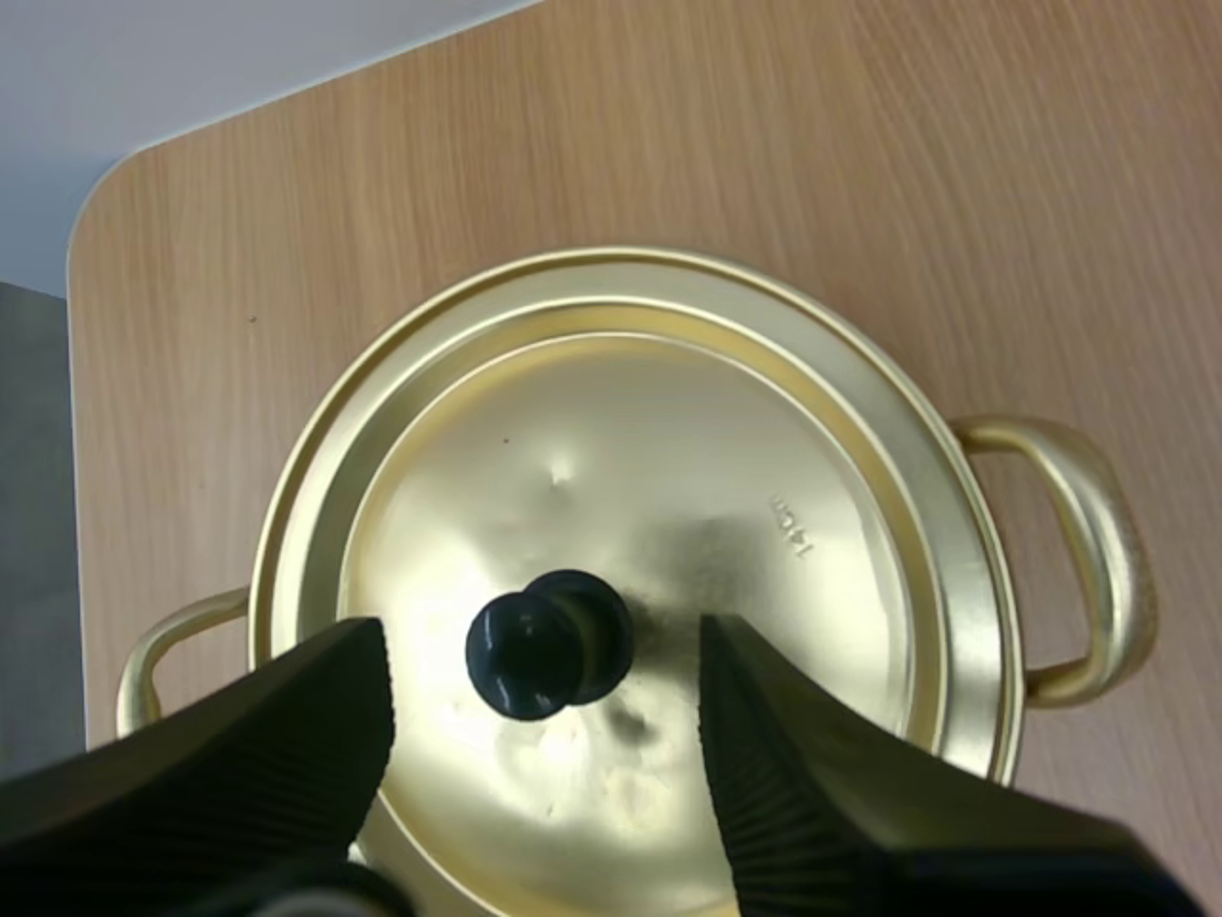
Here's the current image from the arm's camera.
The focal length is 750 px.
Question: I'm curious how wide the black knob at (548, 644) is.
Answer: approx. 2.2cm

Question: Which is nearer to the camera, would you say: the black knob at (548, 644) or the lid at (655, 421)?
Answer: the black knob

